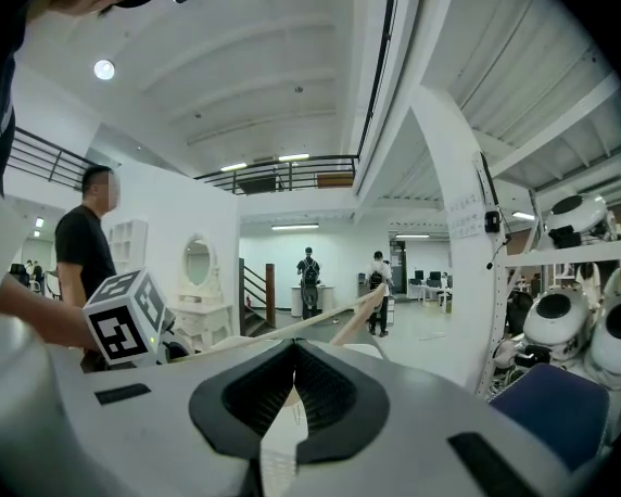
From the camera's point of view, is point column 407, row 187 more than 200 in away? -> no
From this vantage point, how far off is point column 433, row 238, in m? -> I'd say 4.916 m.
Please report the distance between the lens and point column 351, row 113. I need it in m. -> Its depth is about 3.376 m.
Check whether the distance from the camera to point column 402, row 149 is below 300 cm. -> yes
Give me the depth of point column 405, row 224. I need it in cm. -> The depth is 464.7 cm.
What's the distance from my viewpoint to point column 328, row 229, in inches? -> Point column 328, row 229 sits about 174.2 in away.
